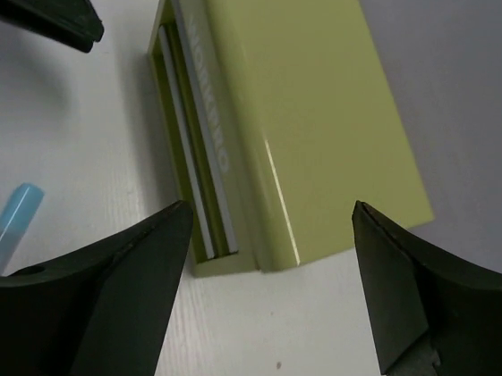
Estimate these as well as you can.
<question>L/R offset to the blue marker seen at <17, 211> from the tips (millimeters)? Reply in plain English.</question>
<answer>232 mm left, roughly.</answer>
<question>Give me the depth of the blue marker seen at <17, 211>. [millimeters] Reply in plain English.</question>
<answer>About 306 mm.</answer>
